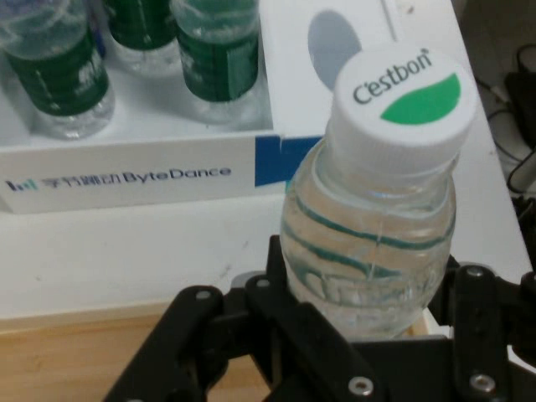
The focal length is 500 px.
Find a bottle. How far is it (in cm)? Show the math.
Location: (47, 42)
Edges: (18, 77), (96, 52)
Apparent size = sqrt((96 - 18)^2 + (77 - 52)^2) = 82 px
Actual size: about 5.5 cm
Depth = focal length * actual size / apparent size = 500 * 5.5 / 82 = 33.5 cm
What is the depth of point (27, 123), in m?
0.407
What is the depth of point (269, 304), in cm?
13.4
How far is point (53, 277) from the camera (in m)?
0.355
